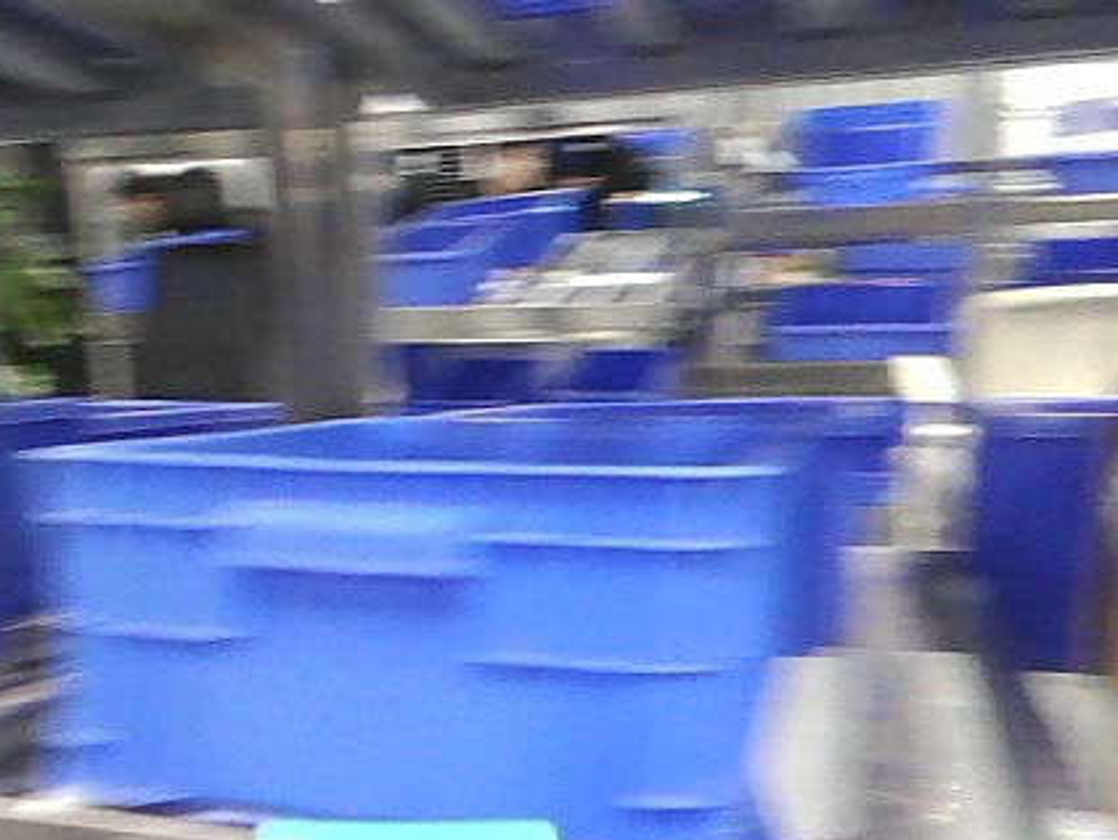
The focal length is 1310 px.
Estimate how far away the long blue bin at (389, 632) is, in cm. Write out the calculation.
Actual size ≈ 32.0 cm
Edge pixels: (63, 626), (779, 641)
Size in pixels = √((779 − 63)² + (641 − 626)²) = 716 px
Depth = focal length × actual size / size in pixels = 1310 × 32.0 / 716 = 58.5 cm
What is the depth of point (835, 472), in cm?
73.5
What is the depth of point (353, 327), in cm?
108.9
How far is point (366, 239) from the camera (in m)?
1.084
